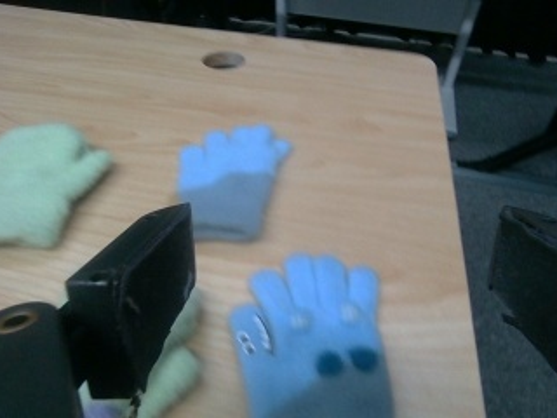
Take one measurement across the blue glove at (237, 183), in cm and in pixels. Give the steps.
Actual size ≈ 7.2 cm
Edge pixels: (178, 183), (274, 183)
Size in pixels = 274 - 178 = 96 px
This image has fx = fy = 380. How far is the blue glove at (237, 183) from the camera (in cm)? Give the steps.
Distance = focal length × actual size / size in pixels = 380 × 7.2 / 96 = 28.5 cm
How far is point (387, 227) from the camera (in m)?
0.270
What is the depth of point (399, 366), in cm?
20.0
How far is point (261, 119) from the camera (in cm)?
36.1
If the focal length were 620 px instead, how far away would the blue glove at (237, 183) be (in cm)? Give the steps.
Distance = focal length × actual size / size in pixels = 620 × 7.2 / 96 = 46.5 cm
